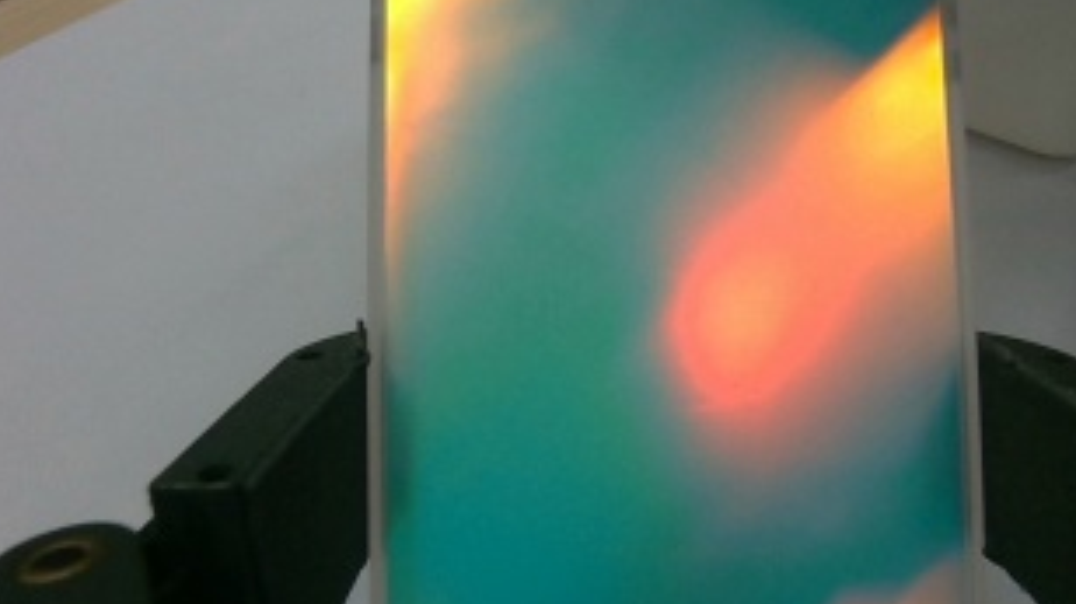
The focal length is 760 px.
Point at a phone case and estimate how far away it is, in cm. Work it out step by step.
Pixel: (672, 525)
Edges: (382, 323), (959, 318)
Apparent size = √((959 − 382)² + (323 − 318)²) = 577 px
Physical size ≈ 6.5 cm
Distance from the camera = focal length × physical size / apparent size = 760 × 6.5 / 577 = 8.6 cm
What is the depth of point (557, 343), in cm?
8.5
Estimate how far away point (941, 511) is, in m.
0.084
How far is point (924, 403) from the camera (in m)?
0.085
